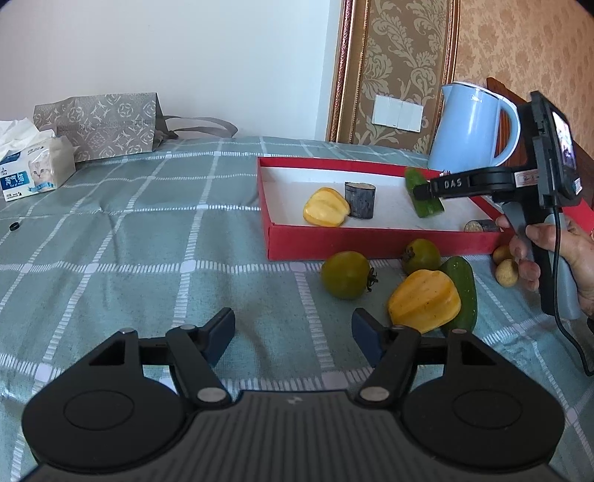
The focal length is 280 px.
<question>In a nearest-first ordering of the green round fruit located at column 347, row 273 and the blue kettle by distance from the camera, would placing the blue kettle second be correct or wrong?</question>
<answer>correct</answer>
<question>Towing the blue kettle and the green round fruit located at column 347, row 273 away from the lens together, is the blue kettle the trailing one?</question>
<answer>no</answer>
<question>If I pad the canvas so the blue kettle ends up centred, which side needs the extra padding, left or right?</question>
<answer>right</answer>
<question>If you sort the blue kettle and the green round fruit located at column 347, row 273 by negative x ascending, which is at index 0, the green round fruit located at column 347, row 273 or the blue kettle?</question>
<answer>the blue kettle</answer>
